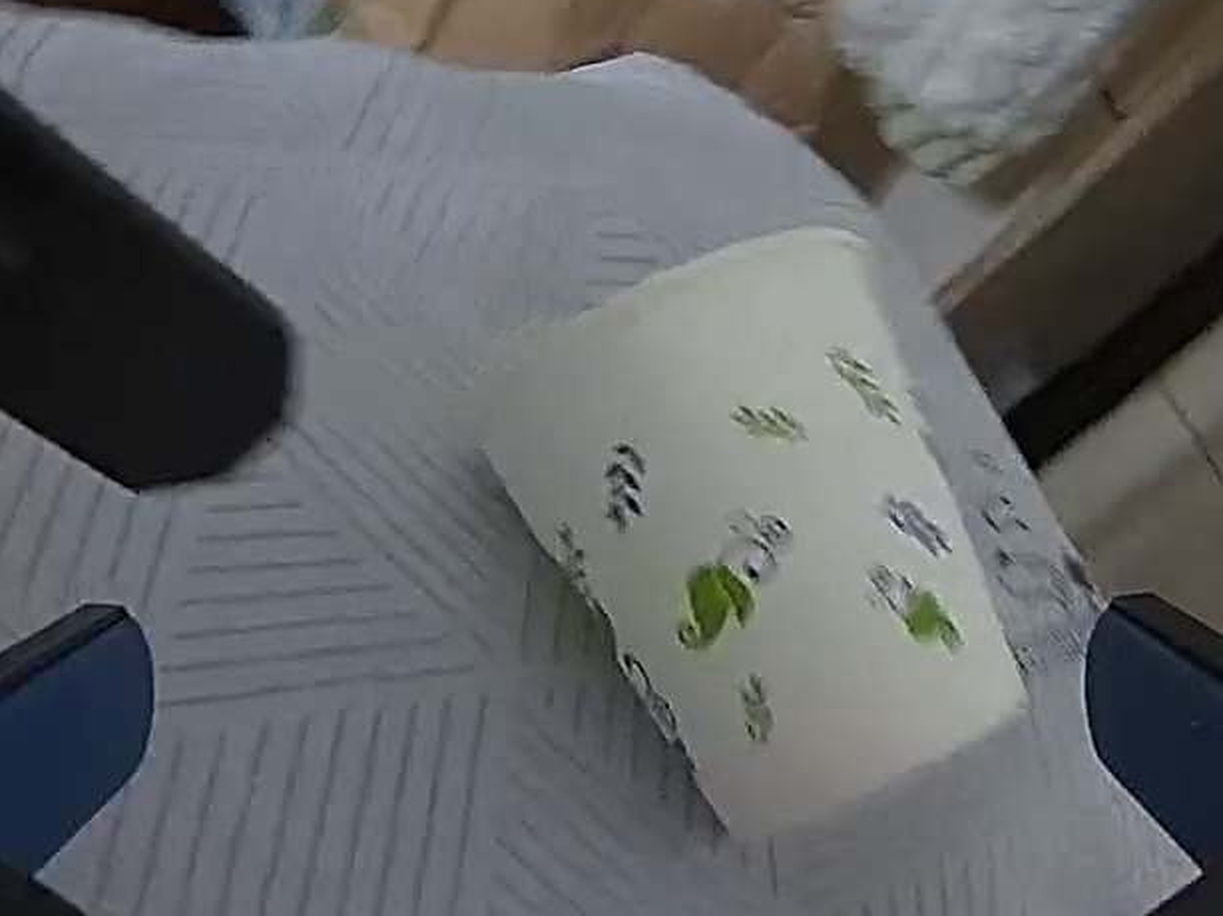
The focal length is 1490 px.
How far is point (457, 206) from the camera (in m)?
0.280
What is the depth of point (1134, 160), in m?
0.994
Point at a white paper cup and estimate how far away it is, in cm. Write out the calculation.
Pixel: (718, 453)
Opposite edges: (647, 281), (875, 792)
Span in pixels = sqrt((875 - 647)^2 + (792 - 281)^2) = 560 px
Physical span: about 8.0 cm
Distance = focal length * physical span / span in pixels = 1490 * 8.0 / 560 = 21.3 cm
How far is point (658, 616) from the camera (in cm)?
20.9
